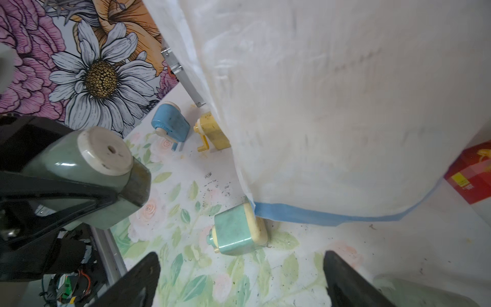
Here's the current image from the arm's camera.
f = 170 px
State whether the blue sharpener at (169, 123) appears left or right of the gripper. Left
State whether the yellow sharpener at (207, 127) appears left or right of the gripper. Left
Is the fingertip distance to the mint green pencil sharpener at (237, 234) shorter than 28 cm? Yes
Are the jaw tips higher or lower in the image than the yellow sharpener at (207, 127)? Lower
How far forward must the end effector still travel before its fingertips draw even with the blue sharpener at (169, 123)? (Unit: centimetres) 34.3 cm
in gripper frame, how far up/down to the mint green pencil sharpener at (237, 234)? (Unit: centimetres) Down 10.2 cm
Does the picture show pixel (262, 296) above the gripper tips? No
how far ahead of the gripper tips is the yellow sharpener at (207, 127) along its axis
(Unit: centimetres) 28.8 cm
